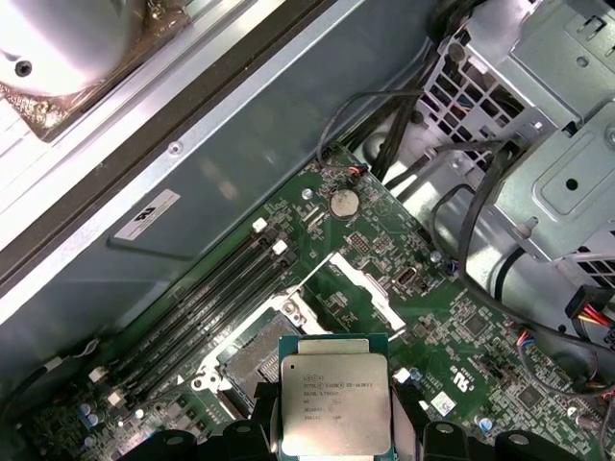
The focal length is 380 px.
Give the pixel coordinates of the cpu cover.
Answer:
(371, 291)

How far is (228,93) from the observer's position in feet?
0.421

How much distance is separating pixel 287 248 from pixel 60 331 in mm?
140

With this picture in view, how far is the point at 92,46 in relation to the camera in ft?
0.935

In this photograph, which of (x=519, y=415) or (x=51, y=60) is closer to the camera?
(x=519, y=415)

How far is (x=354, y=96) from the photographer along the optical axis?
0.236 metres

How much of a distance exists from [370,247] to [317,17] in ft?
0.551

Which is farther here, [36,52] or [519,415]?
[36,52]

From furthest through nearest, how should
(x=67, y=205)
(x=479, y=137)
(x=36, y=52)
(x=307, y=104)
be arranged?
(x=36, y=52) → (x=479, y=137) → (x=307, y=104) → (x=67, y=205)

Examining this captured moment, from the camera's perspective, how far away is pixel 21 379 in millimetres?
210

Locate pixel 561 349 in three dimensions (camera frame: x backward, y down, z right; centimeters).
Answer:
(-26.6, 8.0, 18.0)

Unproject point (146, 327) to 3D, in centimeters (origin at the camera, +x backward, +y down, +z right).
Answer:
(-26.8, 6.6, -11.4)

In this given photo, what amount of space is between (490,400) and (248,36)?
26.2 cm

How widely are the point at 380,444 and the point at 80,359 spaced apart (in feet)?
0.694

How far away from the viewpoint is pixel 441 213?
281mm

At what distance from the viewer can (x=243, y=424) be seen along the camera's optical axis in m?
0.112

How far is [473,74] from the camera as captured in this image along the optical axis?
0.696 ft

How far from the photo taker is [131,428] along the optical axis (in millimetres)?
261
